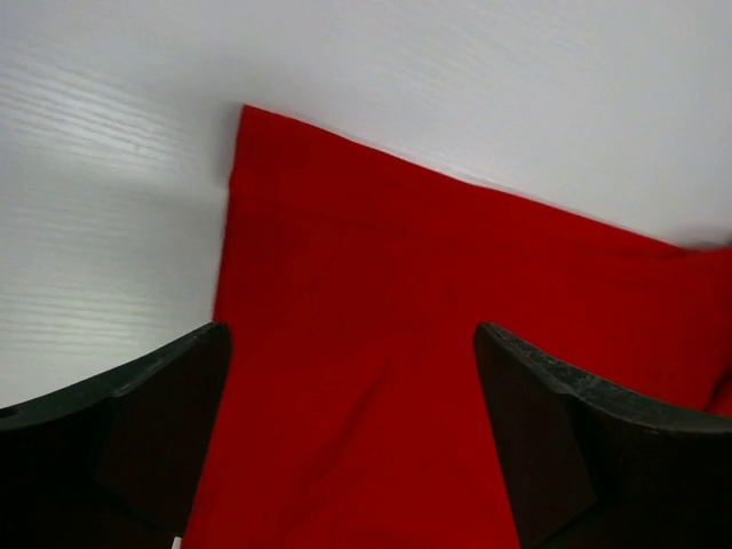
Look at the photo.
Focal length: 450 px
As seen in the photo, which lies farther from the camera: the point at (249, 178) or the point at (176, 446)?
point at (249, 178)

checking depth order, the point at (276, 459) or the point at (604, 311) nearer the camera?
point at (276, 459)

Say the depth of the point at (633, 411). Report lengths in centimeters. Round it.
7

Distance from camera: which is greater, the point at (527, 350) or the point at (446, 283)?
point at (446, 283)

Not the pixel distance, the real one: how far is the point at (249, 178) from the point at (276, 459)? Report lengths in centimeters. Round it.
16

